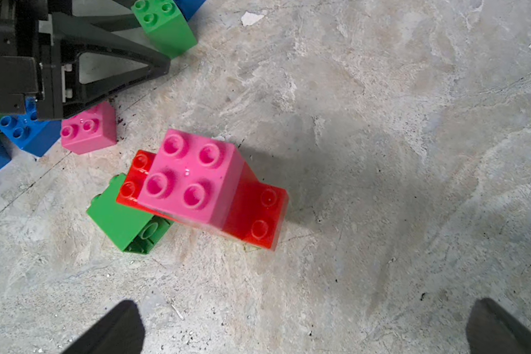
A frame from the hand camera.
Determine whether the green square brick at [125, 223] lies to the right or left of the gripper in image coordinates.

Left.

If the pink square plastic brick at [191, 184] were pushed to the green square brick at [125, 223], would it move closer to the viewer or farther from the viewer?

Farther.

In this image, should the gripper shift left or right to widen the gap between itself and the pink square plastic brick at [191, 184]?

Right.

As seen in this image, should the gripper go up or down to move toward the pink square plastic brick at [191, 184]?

Up.

